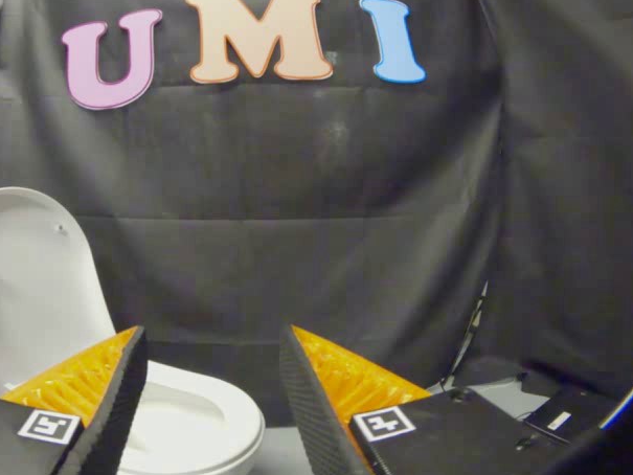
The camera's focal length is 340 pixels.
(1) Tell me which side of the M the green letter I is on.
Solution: The right, but the I is blue, not green.
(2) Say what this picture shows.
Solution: A gripper with two orange and black fingers is in front of a white toilet, with a dark curtain and colourful letters behind it.
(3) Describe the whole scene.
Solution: A white toilet with its lid raised stands on the left, in front of a dark, creased fabric backdrop. The letters U, M and I hang along the top in pinkish purple, peach and blue. Two gripper fingers with orange sides and black-and-white square markers reach in from the bottom, and some cables and dark flat items lie at the lower right.
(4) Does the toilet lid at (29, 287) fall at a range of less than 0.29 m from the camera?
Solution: No.
